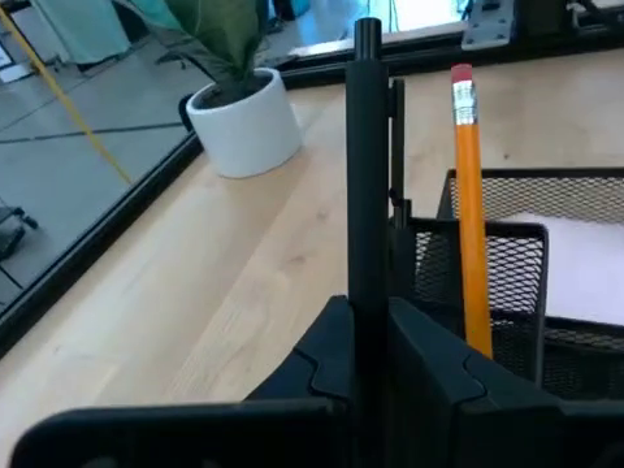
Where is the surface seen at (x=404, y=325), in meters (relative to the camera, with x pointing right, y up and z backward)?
(0.019, -0.019, -0.086)

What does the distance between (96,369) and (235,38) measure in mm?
274

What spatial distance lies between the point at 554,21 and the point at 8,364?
1.869ft

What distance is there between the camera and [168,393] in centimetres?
24.8

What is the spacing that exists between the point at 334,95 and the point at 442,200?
31.6 centimetres

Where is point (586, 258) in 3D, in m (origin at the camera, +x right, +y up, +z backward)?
(0.141, -0.012, -0.208)

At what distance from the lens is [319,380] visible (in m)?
0.064

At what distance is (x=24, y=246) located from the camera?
234.7 cm

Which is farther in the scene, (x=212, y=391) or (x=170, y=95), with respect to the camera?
(x=170, y=95)

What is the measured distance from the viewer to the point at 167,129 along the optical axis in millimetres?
3118

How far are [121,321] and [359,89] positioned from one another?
277 millimetres

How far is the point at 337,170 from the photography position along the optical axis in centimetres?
38.1

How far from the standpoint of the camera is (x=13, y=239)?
2.374 meters

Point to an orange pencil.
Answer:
(468, 209)

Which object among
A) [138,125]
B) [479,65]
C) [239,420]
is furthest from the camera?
[138,125]

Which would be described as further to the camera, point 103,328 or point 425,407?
point 103,328

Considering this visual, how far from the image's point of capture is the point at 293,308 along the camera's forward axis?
0.269 metres

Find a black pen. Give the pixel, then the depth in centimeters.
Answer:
(365,170), 9.7 centimeters

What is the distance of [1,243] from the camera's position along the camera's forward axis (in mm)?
2353
